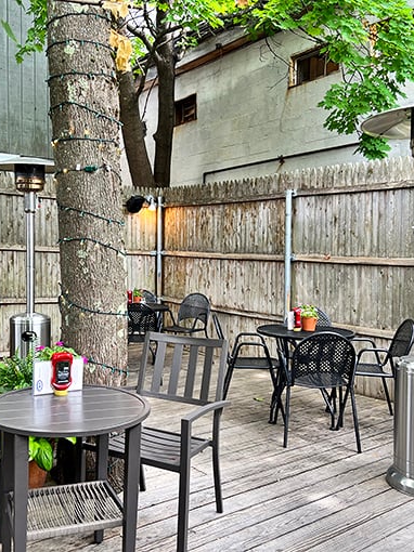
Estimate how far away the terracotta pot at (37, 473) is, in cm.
268.9
